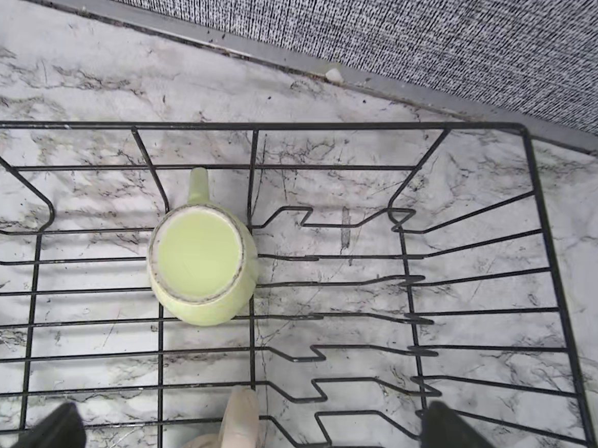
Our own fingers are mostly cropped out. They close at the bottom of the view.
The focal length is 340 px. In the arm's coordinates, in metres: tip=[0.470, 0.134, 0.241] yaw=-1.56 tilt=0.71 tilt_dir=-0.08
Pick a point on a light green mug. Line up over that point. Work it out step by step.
Light green mug: pixel (201, 256)
Where the gripper would land: (227, 351)
Error right in the picture ~ -0.018 m
Error up in the picture ~ 0.060 m
Picture right, in the arm's axes = (cos(yaw), sin(yaw)) = (cos(-1.56), sin(-1.56)) = (0.011, -1.000)
Picture up, in the arm's axes = (-sin(yaw), cos(yaw)) = (1.000, 0.011)
Move = error right * picture right + error up * picture up = -0.018 * (0.011, -1.000) + 0.060 * (1.000, 0.011) = (0.060, 0.019) m
Goal = tip + move = (0.470, 0.134) + (0.060, 0.019) = (0.530, 0.153) m
Distance to move = sqrt(0.060**2 + 0.019**2) = 0.063 m
Lined up to begin with (within 0.02 m)? 0.063 >= 0.02, so no
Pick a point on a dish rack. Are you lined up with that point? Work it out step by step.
Dish rack: pixel (4, 314)
Where the gripper would land: (227, 351)
Error right in the picture ~ -0.202 m
Error up in the picture ~ 0.031 m
Picture right, in the arm's axes = (cos(yaw), sin(yaw)) = (cos(-1.56), sin(-1.56)) = (0.011, -1.000)
Picture up, in the arm's axes = (-sin(yaw), cos(yaw)) = (1.000, 0.011)
Move = error right * picture right + error up * picture up = -0.202 * (0.011, -1.000) + 0.031 * (1.000, 0.011) = (0.029, 0.202) m
Goal = tip + move = (0.470, 0.134) + (0.029, 0.202) = (0.499, 0.336) m
Distance to move = sqrt(0.029**2 + 0.202**2) = 0.204 m
Lined up (within 0.02 m)? 0.204 >= 0.02, so no
